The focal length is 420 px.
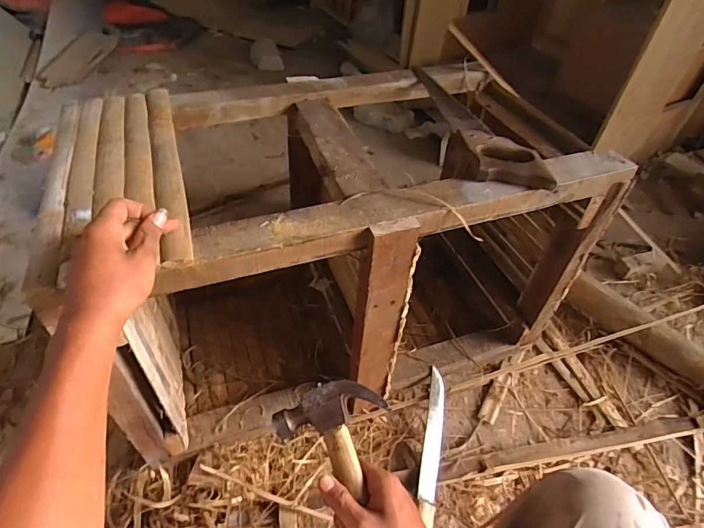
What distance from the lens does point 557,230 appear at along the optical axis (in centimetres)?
72.8

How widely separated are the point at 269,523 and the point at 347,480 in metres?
0.34

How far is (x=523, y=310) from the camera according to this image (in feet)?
2.79

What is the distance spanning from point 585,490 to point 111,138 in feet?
2.32

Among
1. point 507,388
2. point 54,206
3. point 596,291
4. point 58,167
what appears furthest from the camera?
point 596,291

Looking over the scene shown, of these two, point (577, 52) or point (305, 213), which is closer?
point (305, 213)

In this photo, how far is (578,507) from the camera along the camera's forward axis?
0.40m

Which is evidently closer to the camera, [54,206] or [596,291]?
[54,206]

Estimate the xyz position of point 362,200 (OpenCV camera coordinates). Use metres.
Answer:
(0.013, -0.079, 0.526)

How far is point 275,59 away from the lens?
1763 millimetres

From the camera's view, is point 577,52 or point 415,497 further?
point 577,52

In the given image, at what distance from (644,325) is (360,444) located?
64.7 cm

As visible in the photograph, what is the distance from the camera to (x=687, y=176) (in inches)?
50.45

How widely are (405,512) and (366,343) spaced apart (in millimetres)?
268

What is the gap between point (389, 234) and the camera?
19.36 inches

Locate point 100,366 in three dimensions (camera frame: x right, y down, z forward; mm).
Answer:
(-190, 77, 318)

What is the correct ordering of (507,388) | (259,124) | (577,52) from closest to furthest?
(507,388)
(259,124)
(577,52)

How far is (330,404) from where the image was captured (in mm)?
455

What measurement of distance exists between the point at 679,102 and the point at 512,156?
109.0cm

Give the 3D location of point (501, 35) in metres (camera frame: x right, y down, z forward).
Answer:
(0.668, -1.022, 1.884)

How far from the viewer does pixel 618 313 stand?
914 mm

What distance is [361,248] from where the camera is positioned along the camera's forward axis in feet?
1.69

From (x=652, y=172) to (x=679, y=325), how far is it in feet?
2.44
